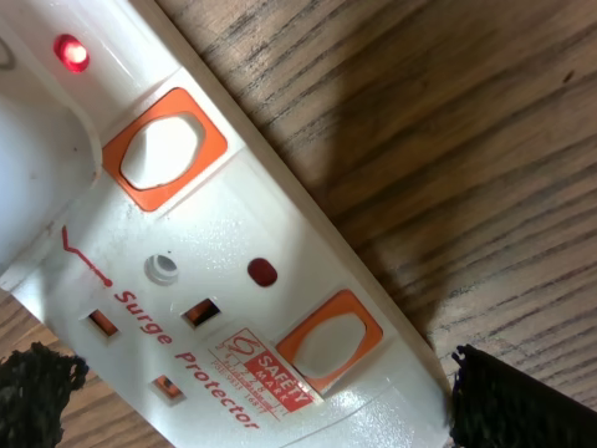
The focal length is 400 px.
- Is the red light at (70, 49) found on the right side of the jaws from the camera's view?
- No
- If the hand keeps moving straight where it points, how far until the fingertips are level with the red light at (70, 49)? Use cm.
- Approximately 0.6 cm.
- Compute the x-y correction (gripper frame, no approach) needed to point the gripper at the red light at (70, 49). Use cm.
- Left: 3.5 cm and up: 6.9 cm.
